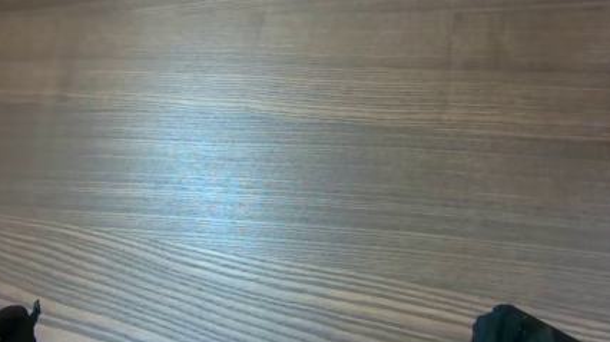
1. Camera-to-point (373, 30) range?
It's 40.6 cm away.
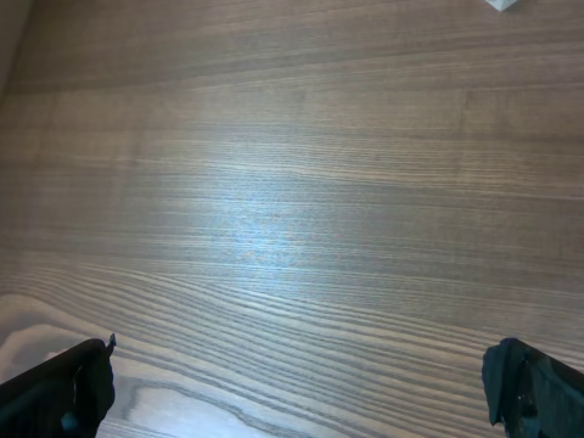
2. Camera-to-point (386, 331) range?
It's 35.3 cm away.
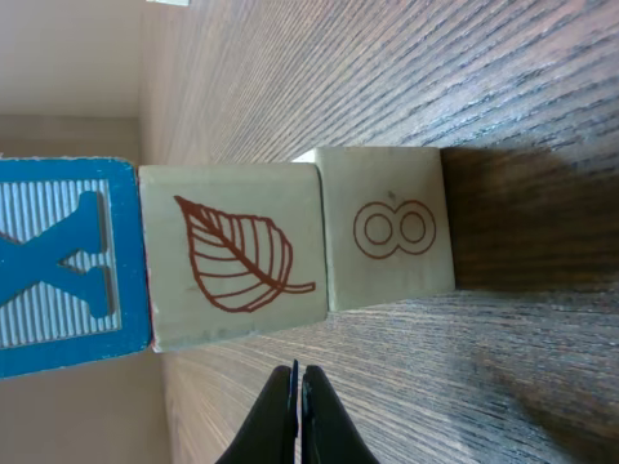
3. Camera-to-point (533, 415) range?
It's 7.7 cm away.
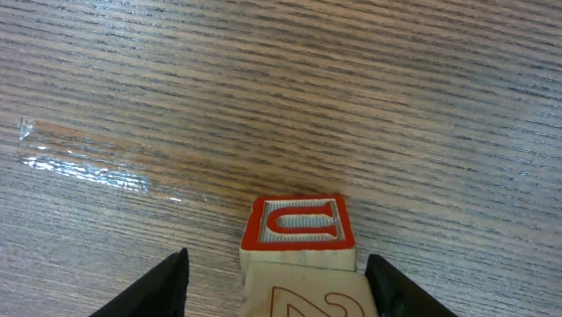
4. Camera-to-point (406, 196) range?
It's 10.7 cm away.
